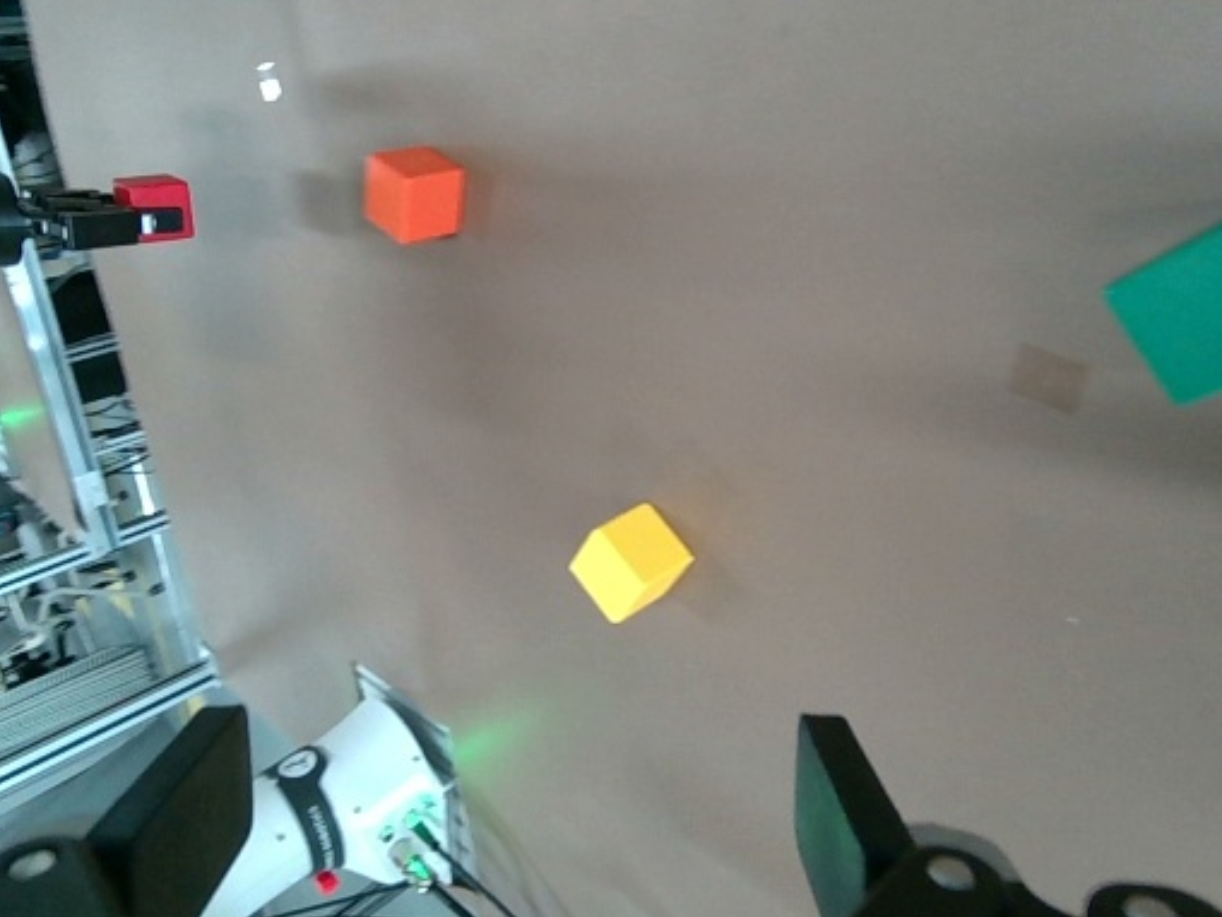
**Question:** From this photo, how wide is the orange cube @ (x=412, y=186)?
a. 7.0 cm
b. 14.6 cm
**Answer:** a

**Question:** Give me the range from the camera to the orange cube @ (x=412, y=186).
a. 63.5 cm
b. 38.2 cm
c. 175.8 cm
d. 105.7 cm
**Answer:** a

